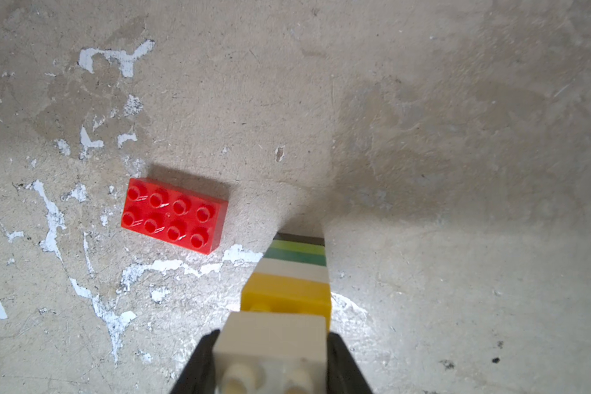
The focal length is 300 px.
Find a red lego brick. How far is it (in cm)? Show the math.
Location: (168, 213)
Endpoints: (125, 201), (221, 229)
Span in the image = sqrt((221 - 125)^2 + (229 - 201)^2) = 100 px
True span: about 6.7 cm
Depth = focal length * true span / span in the image = 300 * 6.7 / 100 = 20.1 cm
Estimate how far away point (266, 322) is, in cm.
9.5
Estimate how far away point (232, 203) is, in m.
0.204
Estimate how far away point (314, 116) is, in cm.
19.3
